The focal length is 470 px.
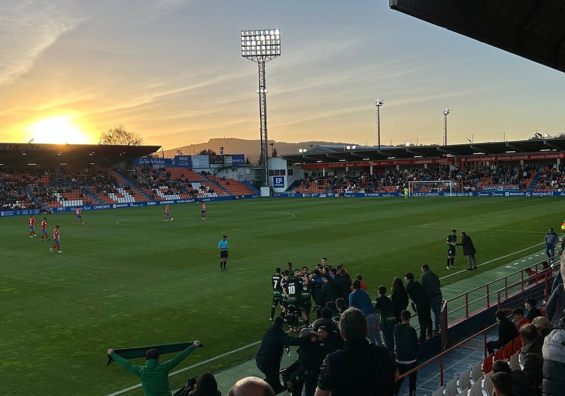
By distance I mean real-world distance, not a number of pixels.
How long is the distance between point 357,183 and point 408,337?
71.8 m

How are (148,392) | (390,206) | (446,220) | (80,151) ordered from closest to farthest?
(148,392) < (446,220) < (390,206) < (80,151)

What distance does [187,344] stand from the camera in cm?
794

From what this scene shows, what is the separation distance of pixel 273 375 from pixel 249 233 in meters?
24.2

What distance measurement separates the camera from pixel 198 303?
14820 mm

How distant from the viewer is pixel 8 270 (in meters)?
21.1

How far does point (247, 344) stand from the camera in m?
11.3

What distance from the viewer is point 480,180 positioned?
223 ft

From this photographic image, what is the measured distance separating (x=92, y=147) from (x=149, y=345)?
5755cm

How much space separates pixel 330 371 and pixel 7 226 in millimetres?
44603

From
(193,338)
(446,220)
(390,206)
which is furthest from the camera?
(390,206)

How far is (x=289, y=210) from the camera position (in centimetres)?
5009

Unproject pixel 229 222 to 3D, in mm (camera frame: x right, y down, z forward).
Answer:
(-4415, 2021, 39438)

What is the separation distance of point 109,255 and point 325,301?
16.4 metres

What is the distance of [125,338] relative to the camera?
1185cm

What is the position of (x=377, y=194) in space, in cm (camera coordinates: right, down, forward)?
(1465, -54, 7269)

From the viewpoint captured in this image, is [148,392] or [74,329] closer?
[148,392]

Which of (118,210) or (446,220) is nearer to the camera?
(446,220)

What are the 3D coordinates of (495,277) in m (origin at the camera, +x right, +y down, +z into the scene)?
(7.74, 2.91, 17.23)

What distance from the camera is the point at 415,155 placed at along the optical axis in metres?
75.3

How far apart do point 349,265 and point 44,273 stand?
1315cm

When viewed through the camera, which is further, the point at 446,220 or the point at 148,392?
the point at 446,220

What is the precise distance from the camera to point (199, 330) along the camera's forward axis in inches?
484
